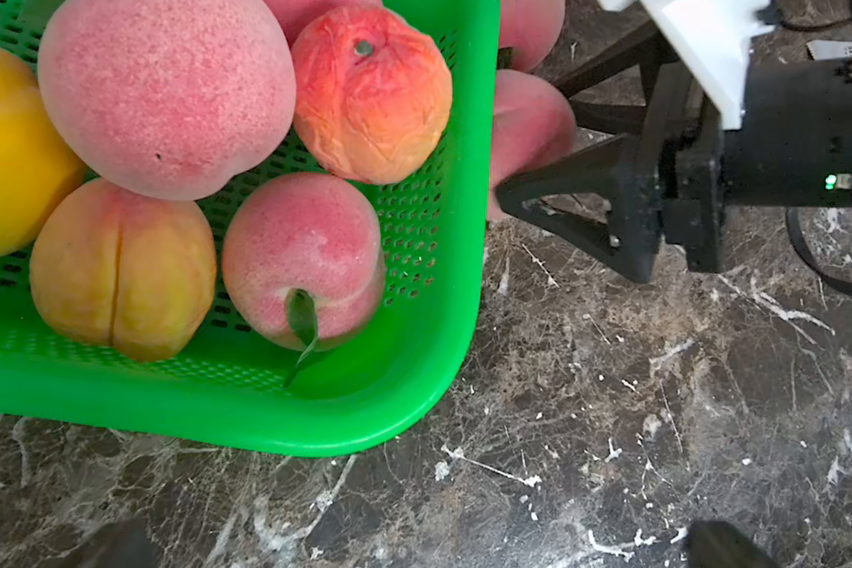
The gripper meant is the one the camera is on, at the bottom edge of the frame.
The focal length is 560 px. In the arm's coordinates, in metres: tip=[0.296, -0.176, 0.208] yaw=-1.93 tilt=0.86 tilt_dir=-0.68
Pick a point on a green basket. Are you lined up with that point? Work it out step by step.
Green basket: at (384, 408)
Where the gripper would land if it went straight down: (276, 477)
Gap right in the picture ≈ 0.025 m
Gap up in the picture ≈ 0.027 m
Picture right, in the arm's axes = (cos(yaw), sin(yaw)) = (cos(-1.93), sin(-1.93)) = (-0.352, -0.936)
Picture up, in the arm's axes = (-sin(yaw), cos(yaw)) = (0.936, -0.352)
Move = gap right · picture right + gap up · picture up = 0.025 · (-0.352, -0.936) + 0.027 · (0.936, -0.352) = (0.016, -0.033) m
Target = tip + move = (0.296, -0.176) + (0.016, -0.033) = (0.312, -0.209) m
Distance to move = √(0.016² + (-0.033)²) = 0.037 m
Lined up (within 0.02 m)? 0.037 ≥ 0.02, so no
